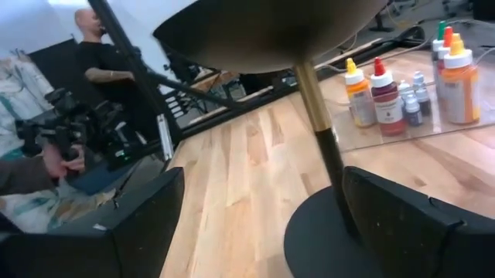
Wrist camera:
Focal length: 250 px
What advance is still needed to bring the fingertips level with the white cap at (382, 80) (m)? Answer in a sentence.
Counting only the direction the gripper points, the white cap at (382, 80) is ahead of the jaw tips by 0.27 metres.
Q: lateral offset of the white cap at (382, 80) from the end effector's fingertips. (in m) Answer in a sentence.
The side-to-side move that centers the gripper on the white cap at (382, 80) is 0.18 metres to the right.
